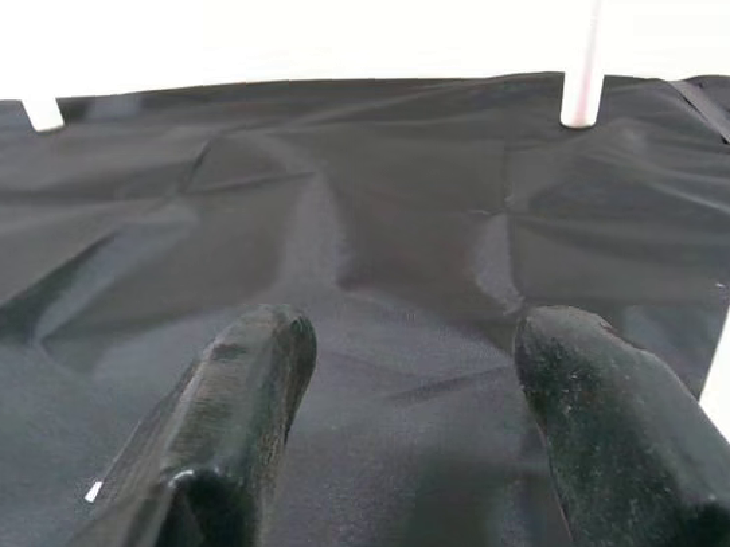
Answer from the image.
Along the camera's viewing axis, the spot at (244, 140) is 16.5 in out.
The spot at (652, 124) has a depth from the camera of 15.2 in.
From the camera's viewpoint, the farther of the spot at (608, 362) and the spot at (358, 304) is the spot at (358, 304).
